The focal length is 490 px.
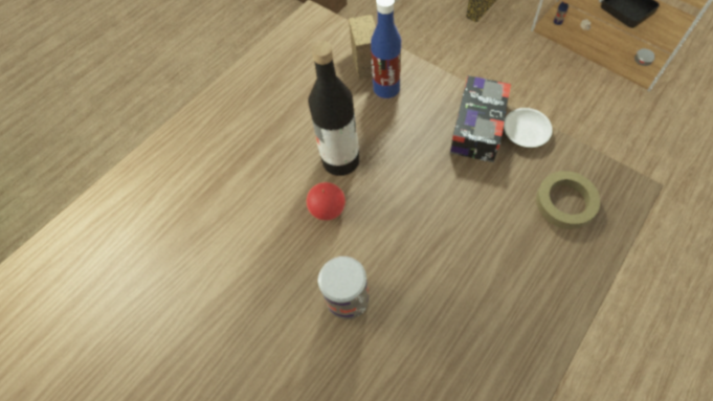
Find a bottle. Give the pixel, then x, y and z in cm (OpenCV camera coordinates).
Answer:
(333, 115), at (-3.7, -14.0, 81.1)

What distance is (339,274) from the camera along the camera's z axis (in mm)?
762

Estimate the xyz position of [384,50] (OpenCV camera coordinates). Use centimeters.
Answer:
(5.5, -28.8, 94.1)

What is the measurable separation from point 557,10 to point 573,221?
1.853m

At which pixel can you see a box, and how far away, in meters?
(481, 118), 0.944 meters

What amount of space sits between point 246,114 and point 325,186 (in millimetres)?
292

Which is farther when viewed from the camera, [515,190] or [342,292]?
[515,190]

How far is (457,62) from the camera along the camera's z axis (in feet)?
7.641

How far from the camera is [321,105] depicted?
801 millimetres

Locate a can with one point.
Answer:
(344, 287)

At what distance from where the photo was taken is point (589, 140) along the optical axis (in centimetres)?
207.0

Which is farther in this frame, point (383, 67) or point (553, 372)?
point (383, 67)

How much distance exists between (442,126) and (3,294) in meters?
0.863

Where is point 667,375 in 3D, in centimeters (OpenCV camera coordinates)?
(106.4, 59.9, 160.2)

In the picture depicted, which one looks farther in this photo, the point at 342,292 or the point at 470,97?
the point at 470,97

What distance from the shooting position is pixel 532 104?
7.163 ft

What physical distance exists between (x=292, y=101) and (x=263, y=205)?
0.845 ft

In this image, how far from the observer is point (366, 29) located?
1024mm

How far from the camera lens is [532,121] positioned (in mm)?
1003

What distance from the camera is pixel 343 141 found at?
0.879 metres
